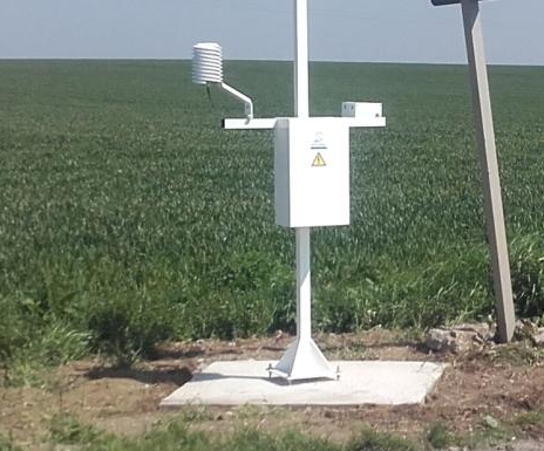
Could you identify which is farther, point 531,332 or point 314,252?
point 314,252

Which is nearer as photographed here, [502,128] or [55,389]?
[55,389]

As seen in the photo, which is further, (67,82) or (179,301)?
(67,82)

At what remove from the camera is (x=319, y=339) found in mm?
8295

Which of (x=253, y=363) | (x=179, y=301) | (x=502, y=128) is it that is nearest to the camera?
(x=253, y=363)

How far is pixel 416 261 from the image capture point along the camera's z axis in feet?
34.8

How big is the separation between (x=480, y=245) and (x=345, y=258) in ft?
5.00

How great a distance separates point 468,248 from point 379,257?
859 mm

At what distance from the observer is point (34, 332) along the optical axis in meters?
8.06

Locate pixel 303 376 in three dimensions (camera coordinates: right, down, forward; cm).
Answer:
(16, 78, 703)

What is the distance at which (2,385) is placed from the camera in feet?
23.6

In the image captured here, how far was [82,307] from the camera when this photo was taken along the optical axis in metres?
8.53

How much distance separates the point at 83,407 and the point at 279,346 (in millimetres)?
1700

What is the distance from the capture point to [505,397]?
6.66 meters

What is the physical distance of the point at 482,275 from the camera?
9.50 m

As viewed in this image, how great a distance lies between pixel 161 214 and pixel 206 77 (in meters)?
8.35

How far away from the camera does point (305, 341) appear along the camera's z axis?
710 centimetres

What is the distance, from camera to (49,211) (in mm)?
15431

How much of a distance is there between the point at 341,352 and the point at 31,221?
7.04 metres

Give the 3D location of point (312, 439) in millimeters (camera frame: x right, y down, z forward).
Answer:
(175, 920, 5824)

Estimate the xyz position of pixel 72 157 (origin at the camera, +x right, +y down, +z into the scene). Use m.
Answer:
(-3.84, -1.31, 26.22)

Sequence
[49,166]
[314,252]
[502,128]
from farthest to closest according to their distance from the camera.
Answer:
1. [502,128]
2. [49,166]
3. [314,252]

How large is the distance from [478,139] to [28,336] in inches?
113
